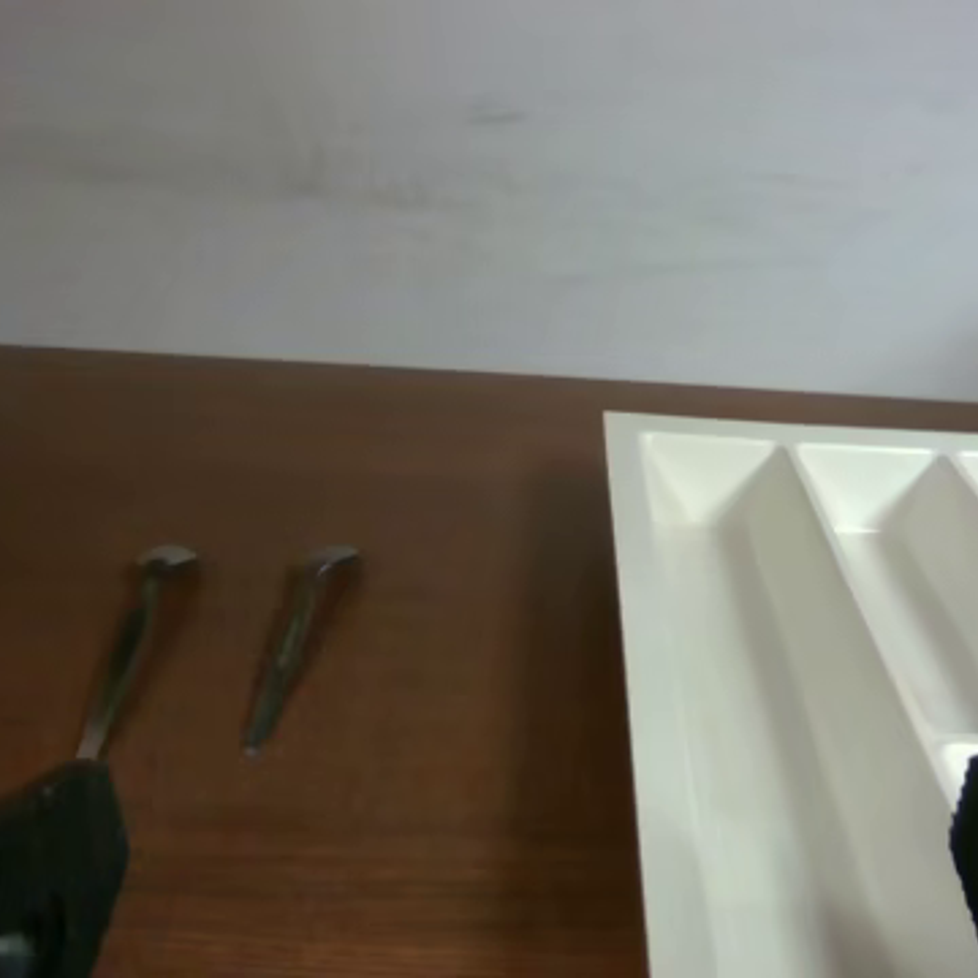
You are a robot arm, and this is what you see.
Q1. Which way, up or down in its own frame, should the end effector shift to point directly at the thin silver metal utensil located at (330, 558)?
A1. Move down.

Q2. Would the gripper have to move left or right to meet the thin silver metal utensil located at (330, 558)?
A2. left

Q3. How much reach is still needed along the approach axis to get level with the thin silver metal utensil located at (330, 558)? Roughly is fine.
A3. About 29 centimetres along the axis.

